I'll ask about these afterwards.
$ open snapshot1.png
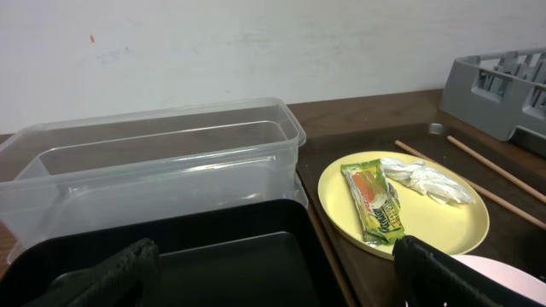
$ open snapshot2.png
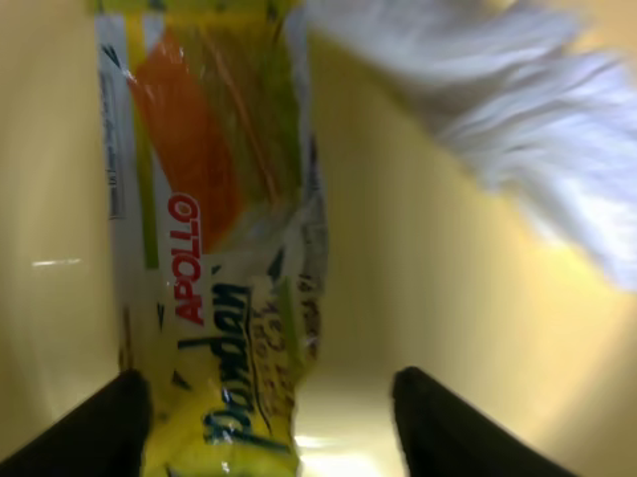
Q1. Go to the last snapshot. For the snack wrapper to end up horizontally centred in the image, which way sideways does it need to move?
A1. right

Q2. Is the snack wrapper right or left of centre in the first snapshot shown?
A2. right

